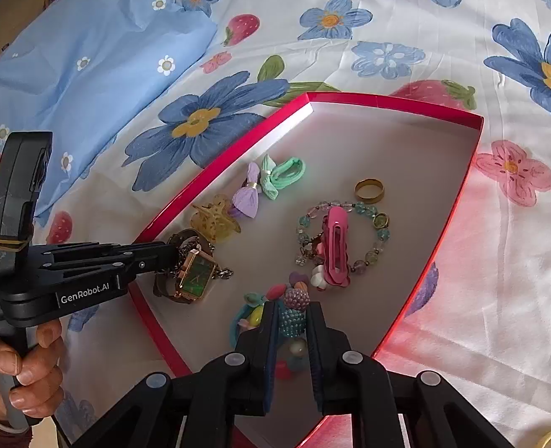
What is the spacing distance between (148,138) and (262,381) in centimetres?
44.3

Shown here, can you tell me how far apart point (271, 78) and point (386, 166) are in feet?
0.925

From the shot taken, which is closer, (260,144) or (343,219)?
(343,219)

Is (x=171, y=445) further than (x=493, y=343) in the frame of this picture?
No

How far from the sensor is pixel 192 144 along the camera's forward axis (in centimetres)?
32.8

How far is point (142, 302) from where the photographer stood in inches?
6.74

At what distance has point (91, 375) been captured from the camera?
0.437 ft

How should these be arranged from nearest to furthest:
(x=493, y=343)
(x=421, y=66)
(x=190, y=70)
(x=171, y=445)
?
(x=171, y=445)
(x=493, y=343)
(x=421, y=66)
(x=190, y=70)

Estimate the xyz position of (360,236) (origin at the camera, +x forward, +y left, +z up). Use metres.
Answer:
(0.159, -0.055, -0.008)

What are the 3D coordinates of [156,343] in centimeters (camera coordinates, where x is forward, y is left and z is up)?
(13.2, 7.3, -7.0)

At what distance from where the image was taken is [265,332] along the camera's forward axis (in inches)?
3.54

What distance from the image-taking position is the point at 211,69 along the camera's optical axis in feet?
1.568

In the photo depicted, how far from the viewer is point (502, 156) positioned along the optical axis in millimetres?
159

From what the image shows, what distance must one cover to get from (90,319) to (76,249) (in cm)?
5.8

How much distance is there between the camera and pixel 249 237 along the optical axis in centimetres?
19.8

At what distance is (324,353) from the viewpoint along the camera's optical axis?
77 millimetres

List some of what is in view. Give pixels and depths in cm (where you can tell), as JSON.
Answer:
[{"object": "beaded bracelet", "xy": [293, 311]}, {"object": "pink clip", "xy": [335, 244], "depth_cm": 15.1}]

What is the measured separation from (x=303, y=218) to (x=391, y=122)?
0.144 meters
